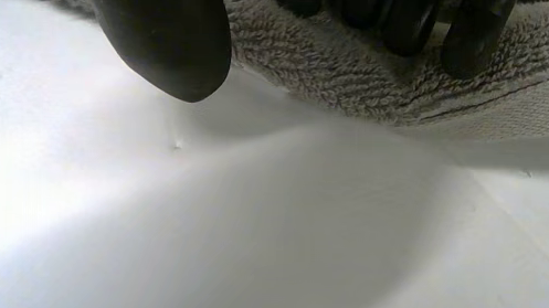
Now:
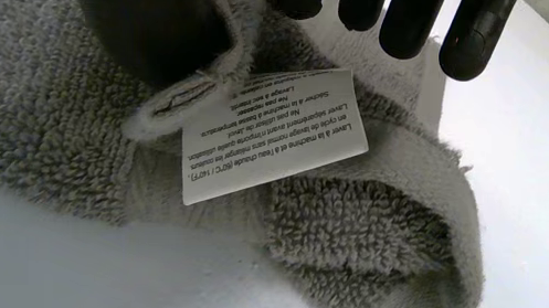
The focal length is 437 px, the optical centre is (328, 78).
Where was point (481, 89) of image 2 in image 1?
out of view
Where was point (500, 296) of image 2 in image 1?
out of view
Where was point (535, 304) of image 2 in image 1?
out of view
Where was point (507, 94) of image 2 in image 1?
out of view
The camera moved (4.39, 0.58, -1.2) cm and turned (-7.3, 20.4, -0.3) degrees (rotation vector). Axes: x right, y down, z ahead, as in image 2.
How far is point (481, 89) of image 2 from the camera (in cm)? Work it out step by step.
In image 1: out of view, so can't triangulate
Estimated depth ≈ 30.3 cm
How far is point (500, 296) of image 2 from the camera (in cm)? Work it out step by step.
In image 1: out of view, so can't triangulate
Estimated depth ≈ 18.0 cm
